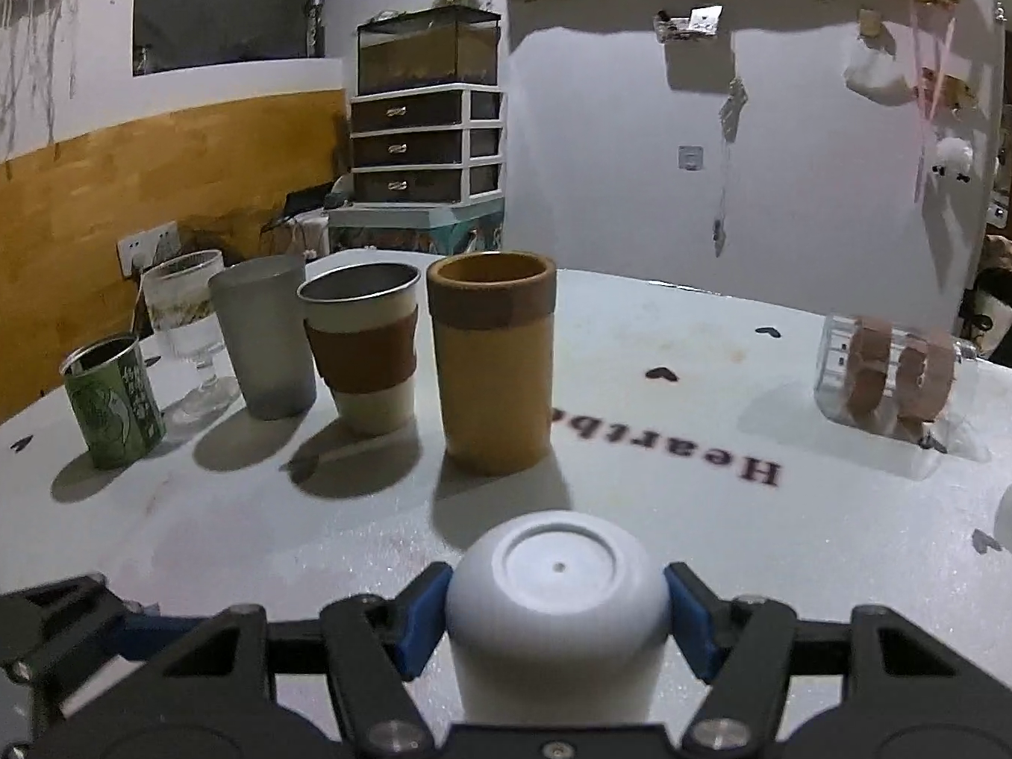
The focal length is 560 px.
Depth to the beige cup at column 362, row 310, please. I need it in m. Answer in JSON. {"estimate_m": 0.312}
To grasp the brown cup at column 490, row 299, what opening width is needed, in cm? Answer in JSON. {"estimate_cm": 6.6}
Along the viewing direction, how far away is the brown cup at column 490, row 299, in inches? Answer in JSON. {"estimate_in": 10.8}
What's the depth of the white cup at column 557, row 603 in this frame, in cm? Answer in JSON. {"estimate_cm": 10.8}
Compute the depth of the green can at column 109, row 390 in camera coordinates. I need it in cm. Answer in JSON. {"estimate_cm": 30.1}
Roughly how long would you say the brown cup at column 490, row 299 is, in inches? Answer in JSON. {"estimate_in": 5.3}
